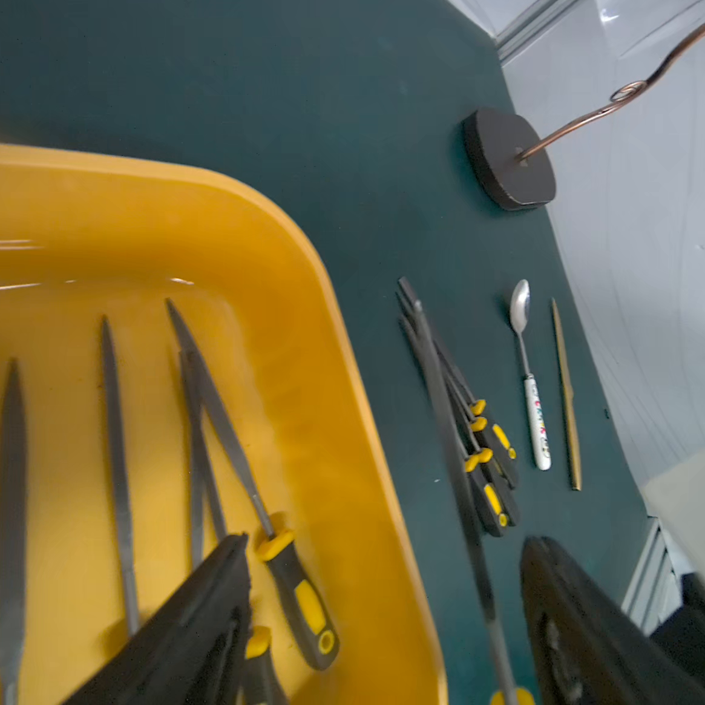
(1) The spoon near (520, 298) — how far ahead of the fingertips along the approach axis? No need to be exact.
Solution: 329 millimeters
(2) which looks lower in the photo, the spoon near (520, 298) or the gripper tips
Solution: The gripper tips
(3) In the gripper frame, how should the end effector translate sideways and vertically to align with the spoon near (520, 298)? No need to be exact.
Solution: Right by 133 millimeters, then down by 73 millimeters
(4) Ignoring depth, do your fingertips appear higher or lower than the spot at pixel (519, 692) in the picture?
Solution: Higher
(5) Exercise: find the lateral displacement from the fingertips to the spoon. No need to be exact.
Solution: Right by 133 millimeters
